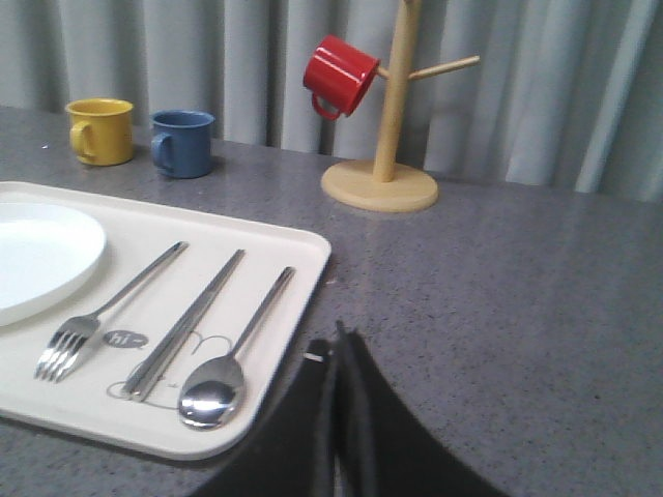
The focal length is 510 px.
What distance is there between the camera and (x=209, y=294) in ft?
1.340

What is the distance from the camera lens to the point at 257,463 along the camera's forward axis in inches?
2.69

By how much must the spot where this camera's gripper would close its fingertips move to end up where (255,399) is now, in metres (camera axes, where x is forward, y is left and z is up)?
(0.203, 0.049, -0.070)

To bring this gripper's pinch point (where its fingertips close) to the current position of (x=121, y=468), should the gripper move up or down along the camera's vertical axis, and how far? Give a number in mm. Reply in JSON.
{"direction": "down", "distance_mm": 90}

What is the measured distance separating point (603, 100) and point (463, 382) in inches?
18.89

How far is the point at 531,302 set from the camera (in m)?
0.444

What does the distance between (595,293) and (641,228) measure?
197mm

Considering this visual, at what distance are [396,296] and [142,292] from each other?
0.684ft

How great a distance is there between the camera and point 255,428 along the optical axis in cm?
30.1

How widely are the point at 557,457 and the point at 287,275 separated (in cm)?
24.1

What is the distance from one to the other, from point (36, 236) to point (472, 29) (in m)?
0.546

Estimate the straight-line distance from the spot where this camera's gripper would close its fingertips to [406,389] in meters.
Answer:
0.237

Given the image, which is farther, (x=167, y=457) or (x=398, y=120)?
(x=398, y=120)

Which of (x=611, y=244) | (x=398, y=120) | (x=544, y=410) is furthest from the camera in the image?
(x=398, y=120)

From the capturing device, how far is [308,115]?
0.756 meters

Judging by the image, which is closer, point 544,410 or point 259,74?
point 544,410

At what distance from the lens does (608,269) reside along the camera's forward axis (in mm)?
509

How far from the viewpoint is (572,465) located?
29.5 centimetres

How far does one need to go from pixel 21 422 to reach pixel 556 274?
44.5 centimetres

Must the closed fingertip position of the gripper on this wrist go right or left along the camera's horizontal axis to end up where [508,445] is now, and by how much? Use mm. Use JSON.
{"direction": "right", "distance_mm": 103}

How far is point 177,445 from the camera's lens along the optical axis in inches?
10.82

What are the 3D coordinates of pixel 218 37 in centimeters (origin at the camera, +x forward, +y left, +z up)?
(75.7, 16.2, 29.3)

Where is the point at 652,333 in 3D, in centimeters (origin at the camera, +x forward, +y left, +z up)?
(41.7, -26.2, -7.9)

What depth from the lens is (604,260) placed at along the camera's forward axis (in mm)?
524

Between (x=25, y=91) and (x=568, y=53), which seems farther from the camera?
(x=25, y=91)

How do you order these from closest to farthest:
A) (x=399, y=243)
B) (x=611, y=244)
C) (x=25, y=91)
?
(x=399, y=243), (x=611, y=244), (x=25, y=91)

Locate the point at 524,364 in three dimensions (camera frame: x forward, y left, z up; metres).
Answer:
(0.370, -0.142, -0.093)
